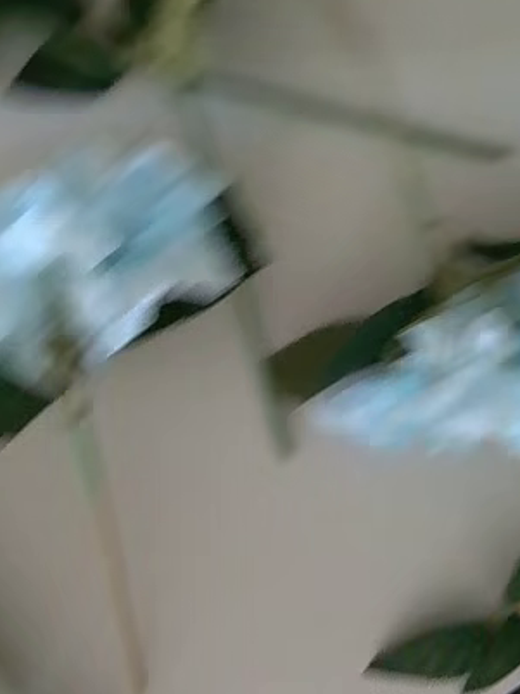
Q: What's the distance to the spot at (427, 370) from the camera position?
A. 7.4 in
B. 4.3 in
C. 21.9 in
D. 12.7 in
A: D. 12.7 in
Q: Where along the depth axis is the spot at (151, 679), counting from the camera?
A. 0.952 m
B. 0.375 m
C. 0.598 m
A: B. 0.375 m
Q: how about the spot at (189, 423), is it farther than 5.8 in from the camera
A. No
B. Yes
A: B. Yes
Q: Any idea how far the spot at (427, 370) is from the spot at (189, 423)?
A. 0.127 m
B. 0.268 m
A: A. 0.127 m
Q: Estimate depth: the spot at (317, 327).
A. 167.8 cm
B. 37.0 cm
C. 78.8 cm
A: B. 37.0 cm
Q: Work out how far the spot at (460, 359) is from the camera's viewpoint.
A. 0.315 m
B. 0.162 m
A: A. 0.315 m
